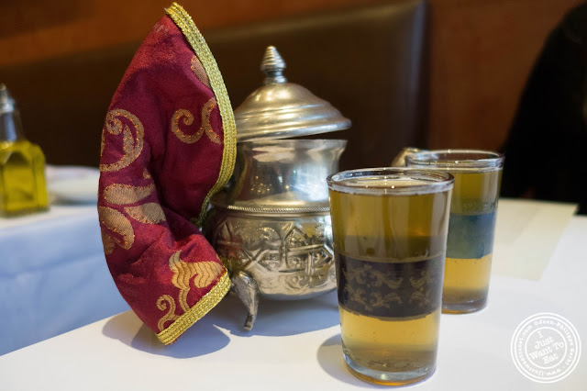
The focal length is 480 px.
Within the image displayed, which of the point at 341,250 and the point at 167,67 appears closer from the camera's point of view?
the point at 341,250

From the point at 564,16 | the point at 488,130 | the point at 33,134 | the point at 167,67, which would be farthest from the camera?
the point at 33,134

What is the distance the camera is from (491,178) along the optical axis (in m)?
0.39

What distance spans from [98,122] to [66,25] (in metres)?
0.59

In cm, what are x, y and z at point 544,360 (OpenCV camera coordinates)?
(18, 12, 33)

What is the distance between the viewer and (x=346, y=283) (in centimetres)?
32

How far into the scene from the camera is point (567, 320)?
392 millimetres

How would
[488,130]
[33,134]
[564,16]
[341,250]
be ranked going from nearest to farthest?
[341,250] < [564,16] < [488,130] < [33,134]

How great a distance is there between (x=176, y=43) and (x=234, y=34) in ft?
3.28

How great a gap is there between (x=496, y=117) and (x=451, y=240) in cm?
84

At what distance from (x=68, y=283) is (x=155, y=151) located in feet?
1.40

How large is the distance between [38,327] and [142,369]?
425 mm

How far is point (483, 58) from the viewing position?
1.11 m

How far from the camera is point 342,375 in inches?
12.9

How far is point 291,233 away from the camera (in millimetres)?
392

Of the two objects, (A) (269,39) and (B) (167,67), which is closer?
(B) (167,67)

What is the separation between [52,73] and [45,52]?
347 mm

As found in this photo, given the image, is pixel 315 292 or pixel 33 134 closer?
pixel 315 292

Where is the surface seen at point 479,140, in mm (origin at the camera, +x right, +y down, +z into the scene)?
(452, -133, 1159)

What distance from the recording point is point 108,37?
72.2 inches

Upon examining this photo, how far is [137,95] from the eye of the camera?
38cm

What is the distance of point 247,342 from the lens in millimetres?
382

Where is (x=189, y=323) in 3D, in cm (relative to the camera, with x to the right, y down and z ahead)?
(-8, 10, 37)
